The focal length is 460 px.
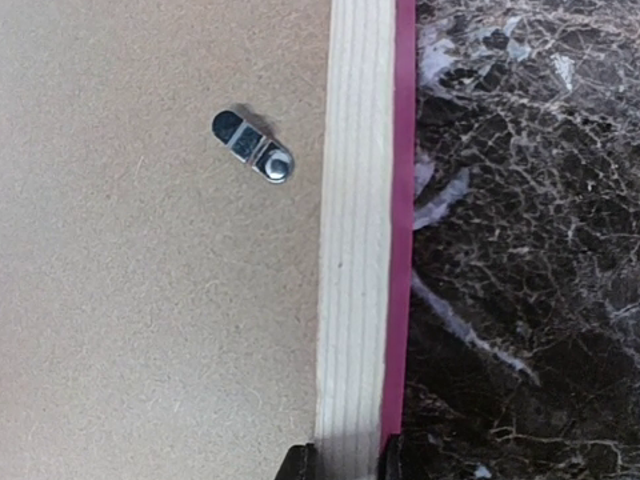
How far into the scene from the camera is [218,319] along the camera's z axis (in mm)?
115

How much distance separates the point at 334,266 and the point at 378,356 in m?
0.020

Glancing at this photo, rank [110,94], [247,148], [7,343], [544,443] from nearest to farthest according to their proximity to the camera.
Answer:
[544,443]
[247,148]
[110,94]
[7,343]

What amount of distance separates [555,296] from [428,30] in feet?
0.227

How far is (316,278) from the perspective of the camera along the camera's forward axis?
0.339ft

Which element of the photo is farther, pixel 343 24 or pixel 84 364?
pixel 84 364

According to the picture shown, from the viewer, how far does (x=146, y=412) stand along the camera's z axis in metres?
0.126

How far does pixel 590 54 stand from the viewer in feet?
0.279

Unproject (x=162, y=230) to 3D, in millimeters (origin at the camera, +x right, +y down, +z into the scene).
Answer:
(-44, -3, 124)

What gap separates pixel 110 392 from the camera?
0.132m

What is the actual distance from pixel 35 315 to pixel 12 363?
3.3 cm

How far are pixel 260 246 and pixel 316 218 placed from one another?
16mm

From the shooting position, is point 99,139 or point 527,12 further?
point 99,139

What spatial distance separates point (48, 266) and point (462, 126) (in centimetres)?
14.3

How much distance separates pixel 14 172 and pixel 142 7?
86 millimetres

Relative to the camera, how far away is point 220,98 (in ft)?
0.384

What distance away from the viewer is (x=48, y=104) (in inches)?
5.87

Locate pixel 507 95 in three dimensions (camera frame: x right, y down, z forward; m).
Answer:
(0.042, -0.033, 0.093)

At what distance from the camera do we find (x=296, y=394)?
0.346 ft

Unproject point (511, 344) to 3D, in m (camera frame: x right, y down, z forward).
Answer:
(0.042, 0.023, 0.093)

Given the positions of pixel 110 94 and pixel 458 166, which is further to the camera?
pixel 110 94

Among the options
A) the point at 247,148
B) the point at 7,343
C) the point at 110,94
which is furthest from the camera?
the point at 7,343

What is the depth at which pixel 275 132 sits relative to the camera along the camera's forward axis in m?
0.110
